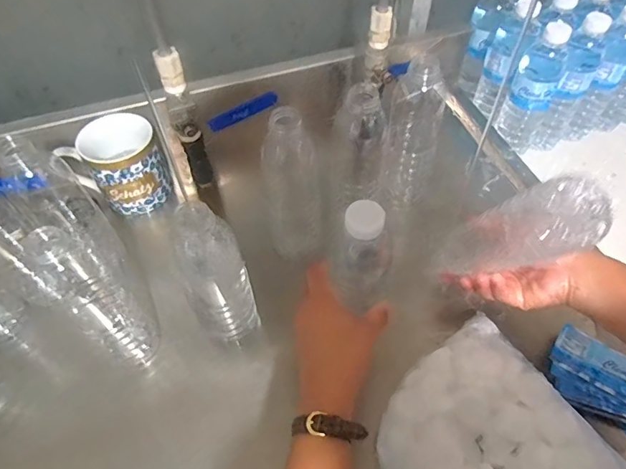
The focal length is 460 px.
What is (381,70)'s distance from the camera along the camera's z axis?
573 mm

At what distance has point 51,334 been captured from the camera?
57.1 cm

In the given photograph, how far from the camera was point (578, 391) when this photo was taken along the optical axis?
464mm

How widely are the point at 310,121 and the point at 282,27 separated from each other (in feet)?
0.479

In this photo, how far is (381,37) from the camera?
551 mm

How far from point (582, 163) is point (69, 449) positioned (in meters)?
0.816

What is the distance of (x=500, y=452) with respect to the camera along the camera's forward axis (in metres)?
0.418

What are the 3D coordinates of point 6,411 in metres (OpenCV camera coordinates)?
(-0.339, 0.196, 0.514)

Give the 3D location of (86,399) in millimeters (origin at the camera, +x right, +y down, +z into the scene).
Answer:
(-266, 194, 544)

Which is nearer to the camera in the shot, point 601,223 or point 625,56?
point 601,223

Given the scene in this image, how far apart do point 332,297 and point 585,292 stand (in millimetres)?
235

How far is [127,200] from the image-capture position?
0.589 m

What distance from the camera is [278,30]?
2.232 ft

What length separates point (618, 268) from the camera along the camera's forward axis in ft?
1.338

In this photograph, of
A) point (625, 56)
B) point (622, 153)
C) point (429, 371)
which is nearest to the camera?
point (429, 371)

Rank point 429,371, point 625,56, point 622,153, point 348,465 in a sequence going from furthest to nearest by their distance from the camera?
1. point 622,153
2. point 625,56
3. point 429,371
4. point 348,465

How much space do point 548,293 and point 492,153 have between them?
0.293 m

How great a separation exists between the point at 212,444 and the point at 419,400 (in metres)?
0.215

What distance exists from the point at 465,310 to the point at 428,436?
174mm

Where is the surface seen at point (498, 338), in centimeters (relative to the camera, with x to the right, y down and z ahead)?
(19.5, 11.0, 47.6)

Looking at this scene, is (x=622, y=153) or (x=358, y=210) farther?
(x=622, y=153)

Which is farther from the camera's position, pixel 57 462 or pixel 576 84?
pixel 576 84

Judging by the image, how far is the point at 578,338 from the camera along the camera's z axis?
19.31 inches
